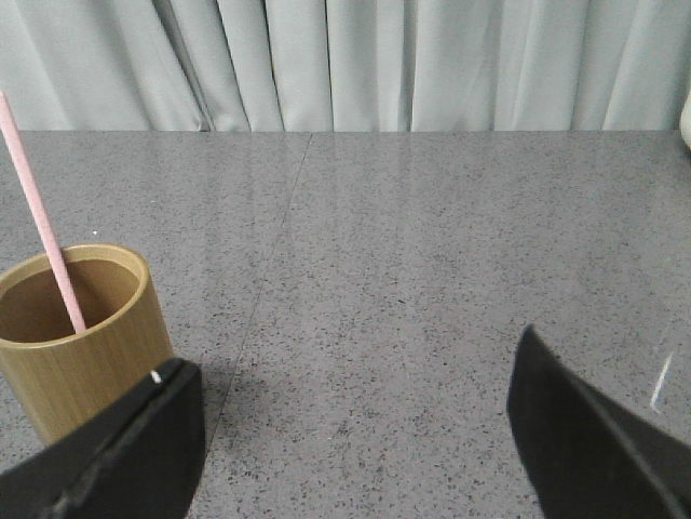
need to line the fingers up with the tan bamboo holder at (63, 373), which way, left or right?
left
Along the gripper's axis, how far is the tan bamboo holder ahead of the jaws? Roughly is fine.
113 mm
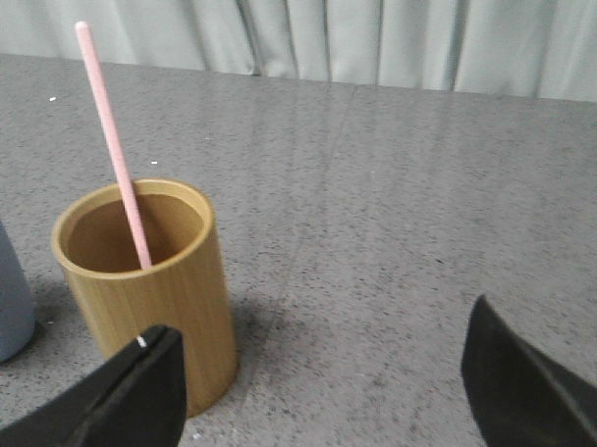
need to line the fingers up with the blue cup, which way, left or right?
left
Along the gripper's axis, how far is the tan bamboo holder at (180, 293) ahead of the jaws? Roughly is fine.
117 mm
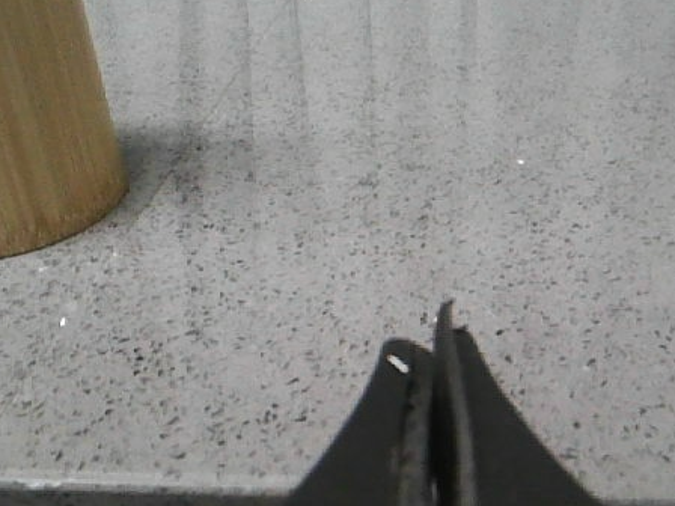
need to line the fingers up with the tan bamboo holder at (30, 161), which way, left or right?
left
Along the gripper's axis, how far is the tan bamboo holder ahead of the jaws? Roughly is fine.
140 mm
